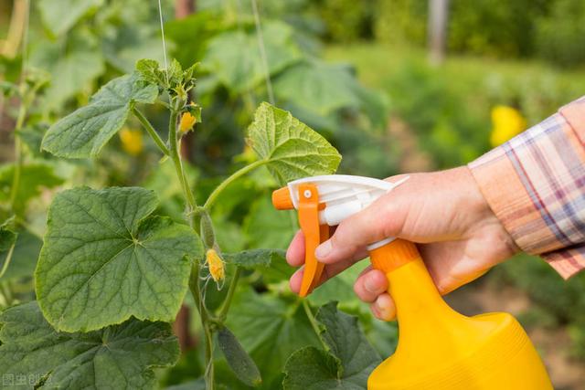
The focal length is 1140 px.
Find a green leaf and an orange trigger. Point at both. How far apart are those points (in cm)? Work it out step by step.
Green leaf: at (111, 260), depth ≈ 77.4 cm
Orange trigger: at (310, 236), depth ≈ 79.5 cm
Difference in the image plane ≈ 13.5 cm
Depth difference = 79.5 − 77.4 = 2.1 cm
Total distance = √(difference in the image plane² + depth difference²) = √(13.5² + 2.1²) = 13.7 cm
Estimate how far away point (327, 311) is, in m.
0.899
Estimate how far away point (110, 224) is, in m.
0.787
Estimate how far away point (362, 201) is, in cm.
78.7
